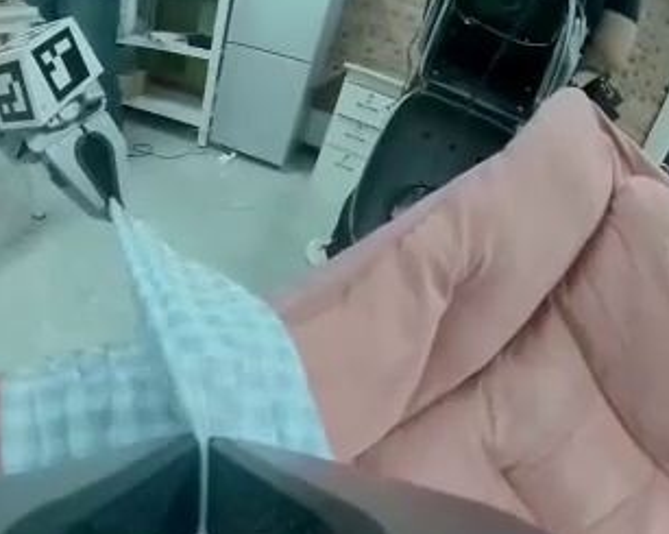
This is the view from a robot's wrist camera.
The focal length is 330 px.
Find the depth of the white fridge at [282, 35]. Reply in plain English.
=> Roughly 158 cm.
Tell me how much more distant pixel [314, 162] is than pixel [256, 186]. Reply in plain English.
=> It's 59 cm deeper.
Which one is deeper in the image, pixel [234, 131] or pixel [321, 18]? Reply in plain English.
=> The farther one is pixel [234, 131].
Give the depth of pixel [371, 321] relative to the camera. Reply in plain English.
=> Roughly 29 cm.
How far off is the white fridge at [282, 35] from pixel [314, 162]? Reply in plain English.
=> Roughly 92 cm.
